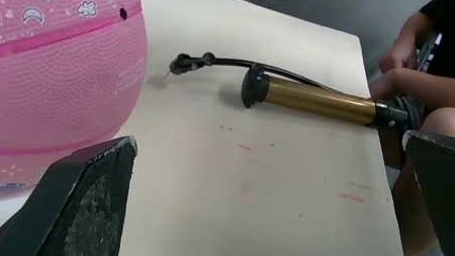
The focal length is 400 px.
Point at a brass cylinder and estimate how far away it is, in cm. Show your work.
Location: (288, 94)
Edges: (269, 89), (376, 114)
Apparent size = sqrt((376 - 269)^2 + (114 - 89)^2) = 110 px
Actual size: about 12.2 cm
Depth = focal length * actual size / apparent size = 400 * 12.2 / 110 = 44.4 cm
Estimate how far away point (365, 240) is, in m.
0.287
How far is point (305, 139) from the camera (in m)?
0.387
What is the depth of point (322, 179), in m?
0.338
